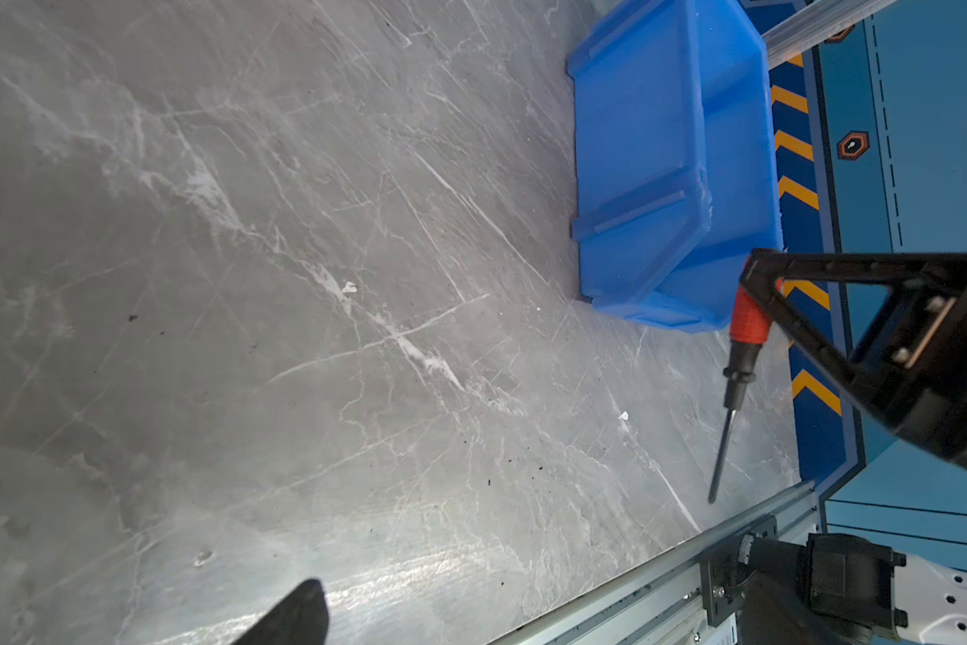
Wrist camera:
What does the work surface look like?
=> Grey, marble-patterned tabletop
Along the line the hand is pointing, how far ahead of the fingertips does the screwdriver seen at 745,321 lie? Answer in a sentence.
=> In the gripper's forward direction, the gap from the tips to the screwdriver seen at 745,321 measures 13.0 centimetres.
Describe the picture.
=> A black robot gripper holds a red and black screwdriver over a grey marble-patterned table, near a blue plastic bin and a metal rail.
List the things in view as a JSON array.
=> ["blue plastic bin", "screwdriver", "black robot gripper", "robot arm", "metal rail", "marble-patterned tabletop", "blue backdrop with yellow chevrons"]
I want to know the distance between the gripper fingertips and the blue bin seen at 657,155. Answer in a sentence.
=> Distance from the claw tips to the blue bin seen at 657,155 is estimated at 28.6 centimetres.
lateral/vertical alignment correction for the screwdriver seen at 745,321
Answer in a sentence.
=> The horizontal and vertical correction to target the screwdriver seen at 745,321 is 10.2 centimetres to the right and 1.0 centimetres up.
